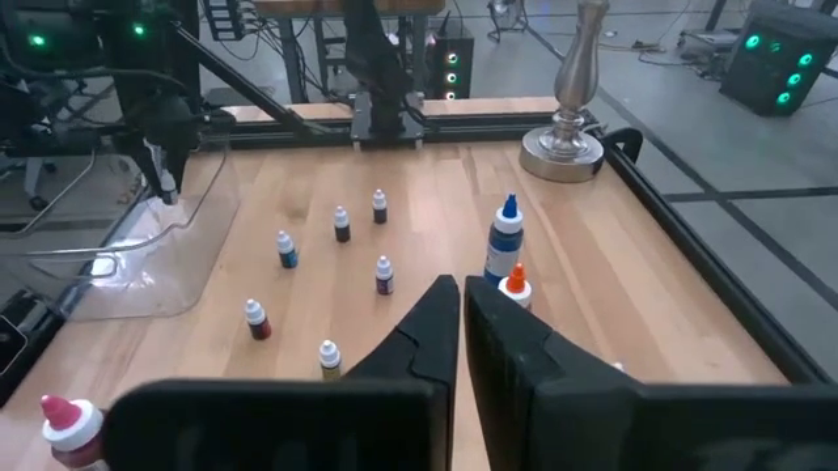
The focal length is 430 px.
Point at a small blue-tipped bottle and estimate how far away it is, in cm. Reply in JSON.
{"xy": [507, 226], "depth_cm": 43.0}
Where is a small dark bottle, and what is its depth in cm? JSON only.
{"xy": [342, 216], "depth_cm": 53.1}
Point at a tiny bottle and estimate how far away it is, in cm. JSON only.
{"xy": [71, 429], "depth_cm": 26.2}
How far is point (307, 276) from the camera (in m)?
0.498
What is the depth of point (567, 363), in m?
0.065
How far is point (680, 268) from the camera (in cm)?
50.5
